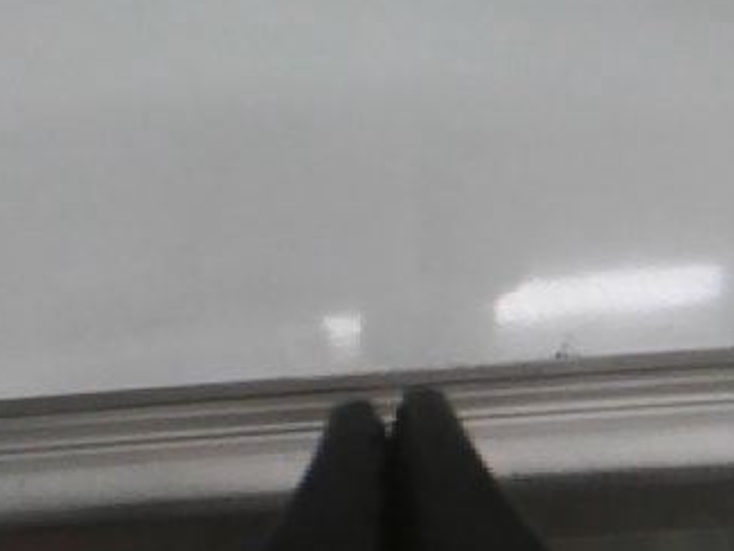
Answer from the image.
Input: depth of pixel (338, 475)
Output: Pixel (338, 475) sits about 9.7 cm away.
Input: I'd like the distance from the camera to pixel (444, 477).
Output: 9.5 cm.
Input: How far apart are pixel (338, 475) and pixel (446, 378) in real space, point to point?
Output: Best guess: 10.7 cm.
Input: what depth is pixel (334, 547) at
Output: Around 8.5 cm.
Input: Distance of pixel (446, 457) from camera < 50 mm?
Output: no
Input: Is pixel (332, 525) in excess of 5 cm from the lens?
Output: yes
